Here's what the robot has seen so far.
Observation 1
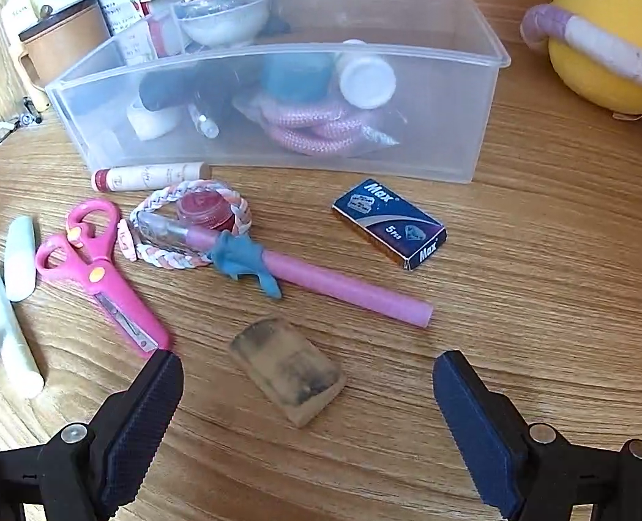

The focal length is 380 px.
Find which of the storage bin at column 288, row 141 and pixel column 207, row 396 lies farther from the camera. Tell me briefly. I'd go with the storage bin at column 288, row 141.
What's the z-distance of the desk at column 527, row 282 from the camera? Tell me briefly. I'd say 14.6 cm.
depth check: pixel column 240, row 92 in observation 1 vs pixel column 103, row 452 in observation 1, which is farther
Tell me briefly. Pixel column 240, row 92 in observation 1, by depth.
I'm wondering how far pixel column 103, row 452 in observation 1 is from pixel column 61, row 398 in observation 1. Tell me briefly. About 10.1 cm apart.
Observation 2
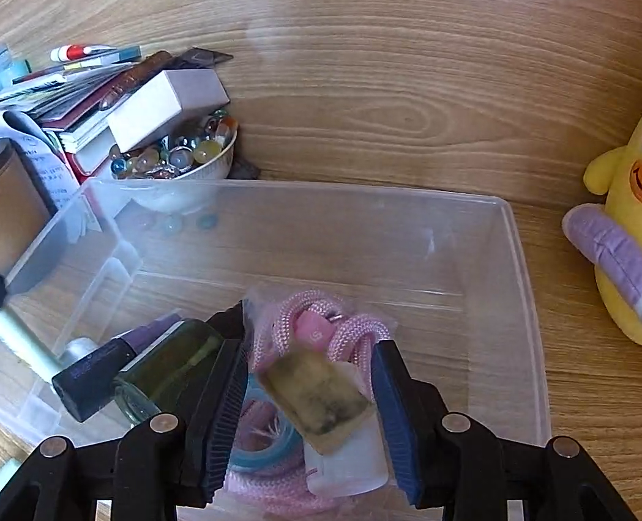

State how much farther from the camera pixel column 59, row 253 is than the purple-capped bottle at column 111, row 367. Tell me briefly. Approximately 3.8 cm.
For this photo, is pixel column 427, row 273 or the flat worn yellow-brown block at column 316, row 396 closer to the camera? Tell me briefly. Pretty sure it's the flat worn yellow-brown block at column 316, row 396.
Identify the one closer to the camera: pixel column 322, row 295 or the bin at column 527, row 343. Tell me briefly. Going with the bin at column 527, row 343.
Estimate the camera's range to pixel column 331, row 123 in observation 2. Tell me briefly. Around 29.0 cm.
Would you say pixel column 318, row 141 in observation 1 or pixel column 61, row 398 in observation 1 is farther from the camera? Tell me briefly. pixel column 318, row 141 in observation 1
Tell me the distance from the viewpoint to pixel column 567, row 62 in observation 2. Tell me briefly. Estimated at 19.5 cm.
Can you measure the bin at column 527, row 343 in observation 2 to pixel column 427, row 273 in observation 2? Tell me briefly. 10.0 cm
